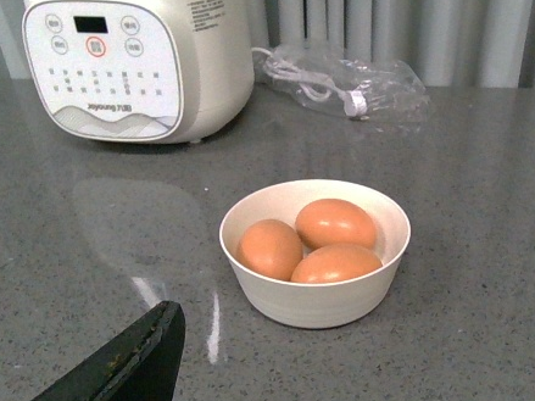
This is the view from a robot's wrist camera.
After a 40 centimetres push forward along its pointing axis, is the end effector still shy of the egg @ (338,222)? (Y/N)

N.

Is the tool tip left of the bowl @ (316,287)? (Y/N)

N.

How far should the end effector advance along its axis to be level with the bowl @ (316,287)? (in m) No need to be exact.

0.12 metres.

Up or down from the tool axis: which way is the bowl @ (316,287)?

Down.

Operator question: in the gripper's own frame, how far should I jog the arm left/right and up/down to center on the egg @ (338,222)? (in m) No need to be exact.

Left: 0.01 metres, down: 0.10 metres.

